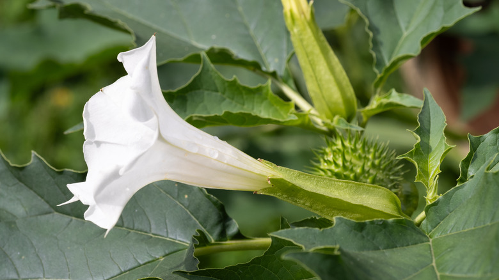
extra depth of the spiny green seed pod @ (x=365, y=165) over the white trumpet-shaped flower @ (x=150, y=145) (mm): 63
extra depth of point (x=332, y=150) over point (x=142, y=121) (mm): 65
extra depth of point (x=250, y=101) over point (x=142, y=110) (mm): 69
